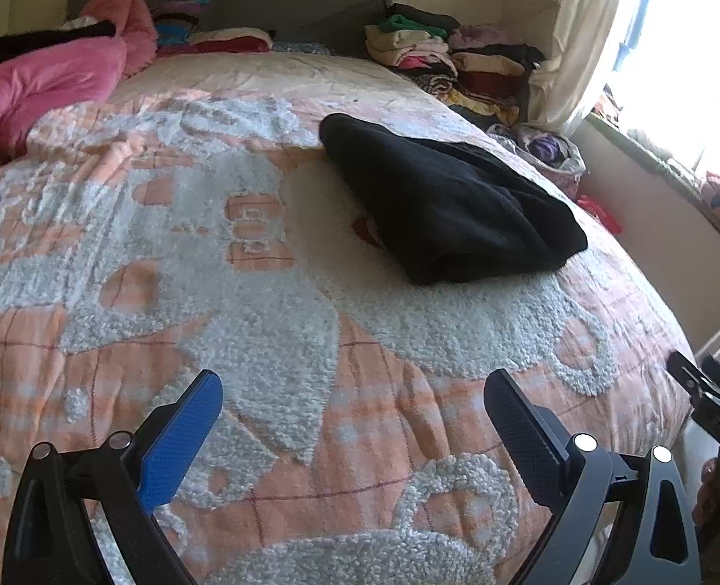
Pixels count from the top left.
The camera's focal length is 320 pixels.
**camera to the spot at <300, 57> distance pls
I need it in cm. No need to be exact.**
120 centimetres.

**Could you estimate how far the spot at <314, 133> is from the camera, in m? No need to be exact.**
0.42 metres.

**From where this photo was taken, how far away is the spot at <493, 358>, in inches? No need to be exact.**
8 inches.

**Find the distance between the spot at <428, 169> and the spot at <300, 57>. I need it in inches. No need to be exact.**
56 inches.

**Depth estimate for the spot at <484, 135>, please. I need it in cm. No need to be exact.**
70 centimetres.

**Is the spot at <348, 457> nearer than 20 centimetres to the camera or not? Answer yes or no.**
Yes.

